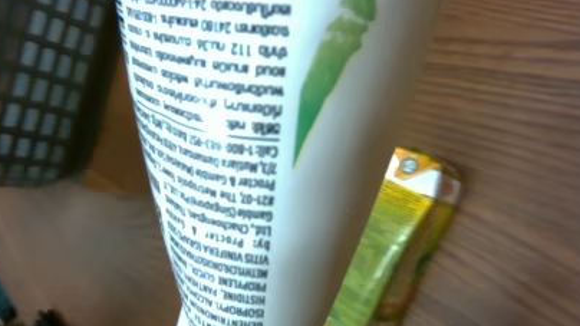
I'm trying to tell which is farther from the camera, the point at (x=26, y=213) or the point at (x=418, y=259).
the point at (x=26, y=213)

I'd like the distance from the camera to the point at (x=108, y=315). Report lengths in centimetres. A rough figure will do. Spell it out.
fifty-four centimetres

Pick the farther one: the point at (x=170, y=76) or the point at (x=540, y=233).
the point at (x=540, y=233)

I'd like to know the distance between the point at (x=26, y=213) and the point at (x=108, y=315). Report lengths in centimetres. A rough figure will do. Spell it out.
twenty-eight centimetres

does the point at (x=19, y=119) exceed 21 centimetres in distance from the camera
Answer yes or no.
yes

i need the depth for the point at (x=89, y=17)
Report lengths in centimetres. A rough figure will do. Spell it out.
fifty-seven centimetres

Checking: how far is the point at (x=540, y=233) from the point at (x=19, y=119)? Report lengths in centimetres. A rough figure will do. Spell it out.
fifty-three centimetres

